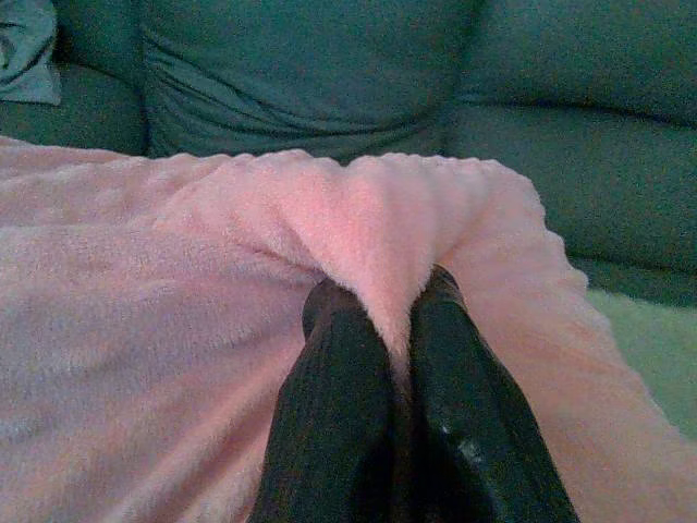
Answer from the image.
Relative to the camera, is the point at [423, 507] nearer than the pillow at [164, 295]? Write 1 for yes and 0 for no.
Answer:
1
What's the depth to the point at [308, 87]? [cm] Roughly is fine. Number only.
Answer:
62
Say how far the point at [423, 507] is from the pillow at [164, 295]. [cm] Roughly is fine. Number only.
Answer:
7
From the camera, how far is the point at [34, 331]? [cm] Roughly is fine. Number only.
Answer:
8
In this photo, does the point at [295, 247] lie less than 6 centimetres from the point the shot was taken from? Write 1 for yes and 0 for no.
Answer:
0
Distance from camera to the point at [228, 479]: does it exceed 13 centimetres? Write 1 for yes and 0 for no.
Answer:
0
